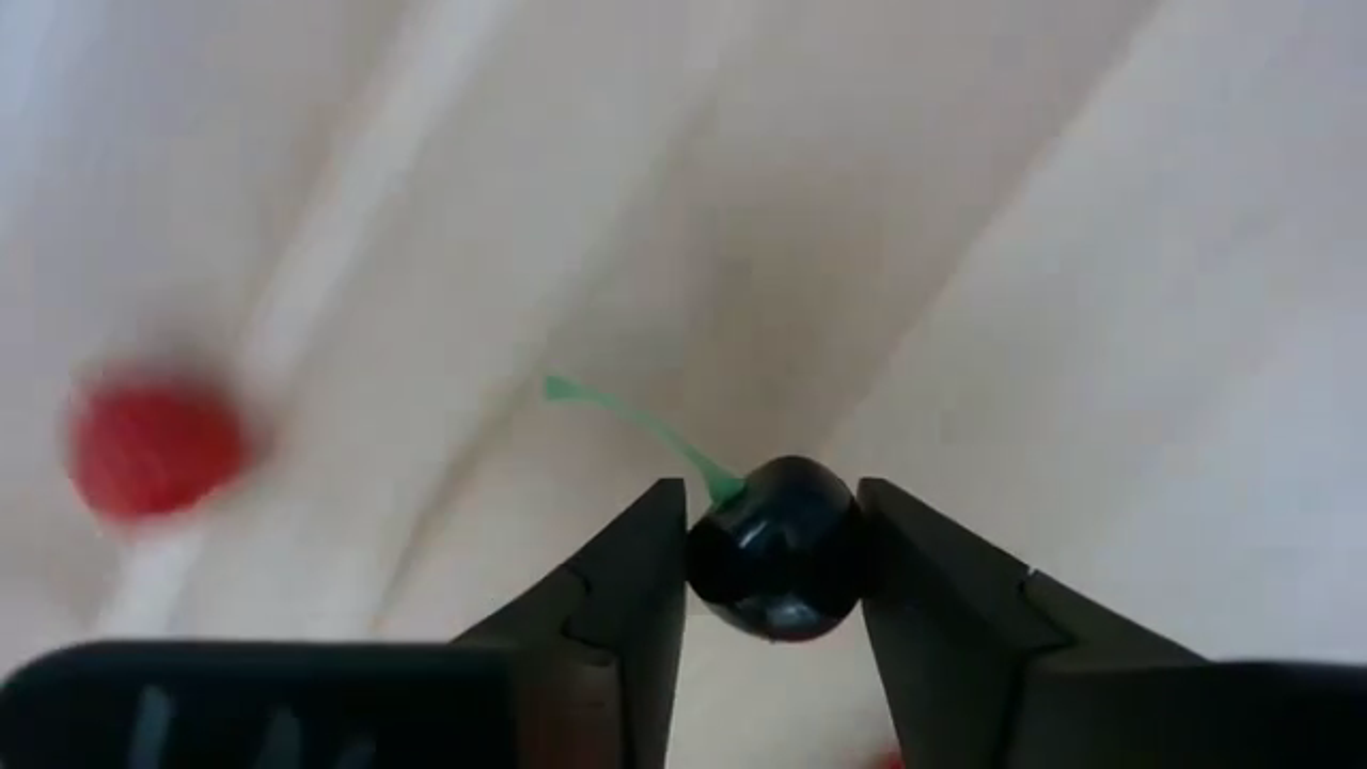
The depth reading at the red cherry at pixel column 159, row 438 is 10.9 centimeters.
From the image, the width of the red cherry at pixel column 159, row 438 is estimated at 2.7 centimeters.
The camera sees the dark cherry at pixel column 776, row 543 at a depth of 8.6 centimeters.
